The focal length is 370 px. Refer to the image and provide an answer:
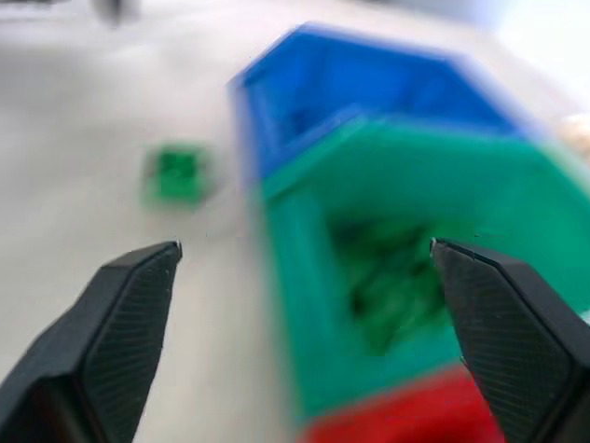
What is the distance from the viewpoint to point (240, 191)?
0.833 ft

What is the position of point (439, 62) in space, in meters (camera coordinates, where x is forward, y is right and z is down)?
(0.295, 0.116, -0.128)

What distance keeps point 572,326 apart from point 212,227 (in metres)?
0.193

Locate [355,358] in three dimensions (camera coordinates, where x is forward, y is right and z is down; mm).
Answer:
(132, 22, 49)

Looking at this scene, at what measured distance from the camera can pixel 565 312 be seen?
0.207ft

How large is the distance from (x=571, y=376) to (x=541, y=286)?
18 mm

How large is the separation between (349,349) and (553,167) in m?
0.173

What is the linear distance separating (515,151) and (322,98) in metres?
0.143

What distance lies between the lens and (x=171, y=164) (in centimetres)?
22.7

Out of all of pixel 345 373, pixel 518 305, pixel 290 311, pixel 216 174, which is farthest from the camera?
pixel 216 174

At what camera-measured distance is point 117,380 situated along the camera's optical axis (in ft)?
0.207

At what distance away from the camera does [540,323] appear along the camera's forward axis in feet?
0.202

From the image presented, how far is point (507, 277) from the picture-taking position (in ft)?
0.234

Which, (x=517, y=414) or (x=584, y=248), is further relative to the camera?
(x=584, y=248)

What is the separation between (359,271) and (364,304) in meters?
0.020

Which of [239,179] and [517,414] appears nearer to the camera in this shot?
[517,414]

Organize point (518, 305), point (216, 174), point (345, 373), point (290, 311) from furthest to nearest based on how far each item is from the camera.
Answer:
point (216, 174)
point (290, 311)
point (345, 373)
point (518, 305)

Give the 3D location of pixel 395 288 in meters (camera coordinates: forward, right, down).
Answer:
(0.205, 0.056, 0.037)

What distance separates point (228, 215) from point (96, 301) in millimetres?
173

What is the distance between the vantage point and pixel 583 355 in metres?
0.055

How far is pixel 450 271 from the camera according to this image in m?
0.093

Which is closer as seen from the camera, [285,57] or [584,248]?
[584,248]

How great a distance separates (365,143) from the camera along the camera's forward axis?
0.595ft
